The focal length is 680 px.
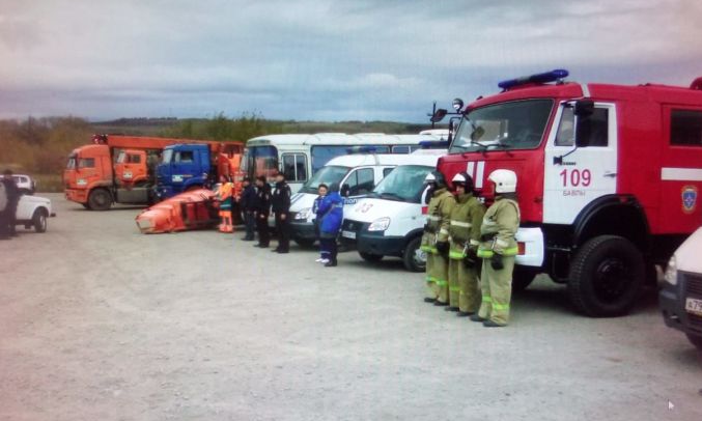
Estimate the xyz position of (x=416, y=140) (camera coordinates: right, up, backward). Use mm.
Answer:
(2154, 2306, -22563)

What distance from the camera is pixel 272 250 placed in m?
15.6

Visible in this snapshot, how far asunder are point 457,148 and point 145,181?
23.5 meters

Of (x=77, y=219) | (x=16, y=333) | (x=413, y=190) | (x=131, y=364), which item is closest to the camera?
(x=131, y=364)

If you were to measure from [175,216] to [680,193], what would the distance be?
14556mm

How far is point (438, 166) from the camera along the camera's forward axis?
9.99m

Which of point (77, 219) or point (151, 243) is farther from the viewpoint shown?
point (77, 219)

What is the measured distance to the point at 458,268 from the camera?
342 inches

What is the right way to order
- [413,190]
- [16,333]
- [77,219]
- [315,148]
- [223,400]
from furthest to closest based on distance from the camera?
[77,219]
[315,148]
[413,190]
[16,333]
[223,400]

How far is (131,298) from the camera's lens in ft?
32.4

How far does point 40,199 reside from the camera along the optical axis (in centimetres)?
1857

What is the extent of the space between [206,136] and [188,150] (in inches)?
347

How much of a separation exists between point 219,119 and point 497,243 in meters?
32.2

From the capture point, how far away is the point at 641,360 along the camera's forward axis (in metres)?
6.60

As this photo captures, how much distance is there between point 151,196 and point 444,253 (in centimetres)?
2328

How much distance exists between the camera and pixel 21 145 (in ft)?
22.6

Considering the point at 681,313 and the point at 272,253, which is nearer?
the point at 681,313

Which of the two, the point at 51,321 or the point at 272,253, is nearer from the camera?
the point at 51,321

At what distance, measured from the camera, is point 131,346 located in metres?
7.12

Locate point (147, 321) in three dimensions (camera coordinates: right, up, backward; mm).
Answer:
(-2463, -1351, -8316)

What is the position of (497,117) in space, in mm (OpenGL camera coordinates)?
(1937, 1229, -9064)

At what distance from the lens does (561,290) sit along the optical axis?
417 inches

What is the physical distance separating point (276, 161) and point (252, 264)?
296 inches
